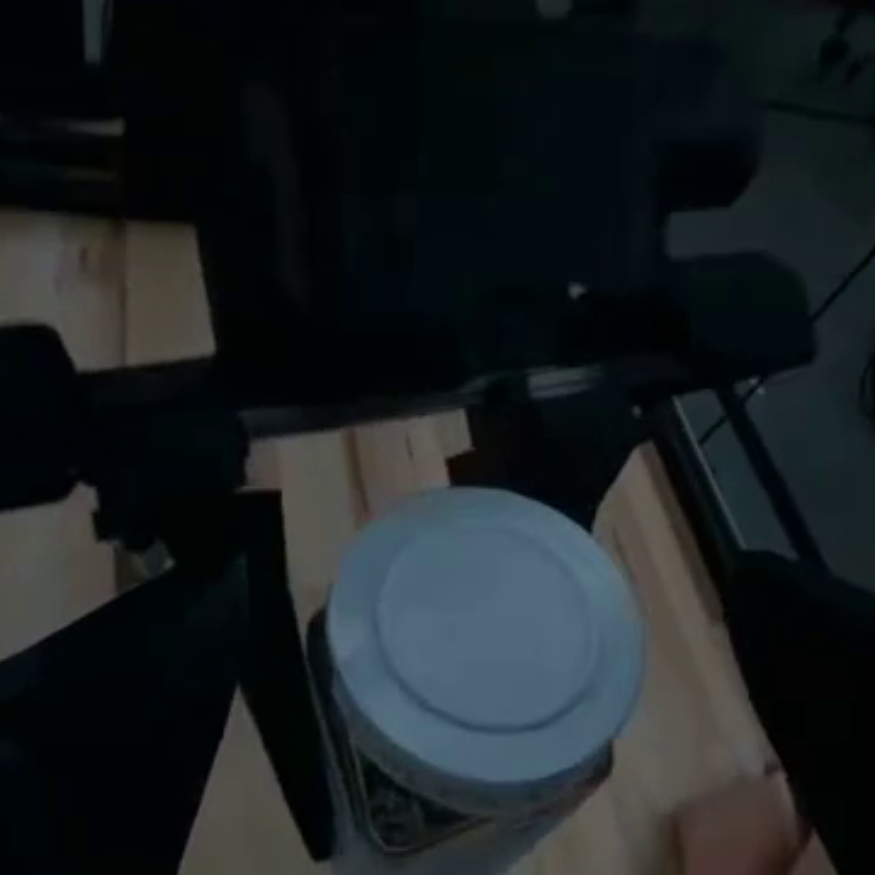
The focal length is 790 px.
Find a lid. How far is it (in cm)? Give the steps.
Location: (484, 640)
Edge pixels: (329, 636), (640, 636)
Apparent size = 640 − 329 = 311 px
True size ≈ 4.5 cm
Distance from the camera = focal length × true size / apparent size = 790 × 4.5 / 311 = 11.4 cm
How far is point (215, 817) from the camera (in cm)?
38.3
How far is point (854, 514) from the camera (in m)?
1.952
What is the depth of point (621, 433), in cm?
15.7
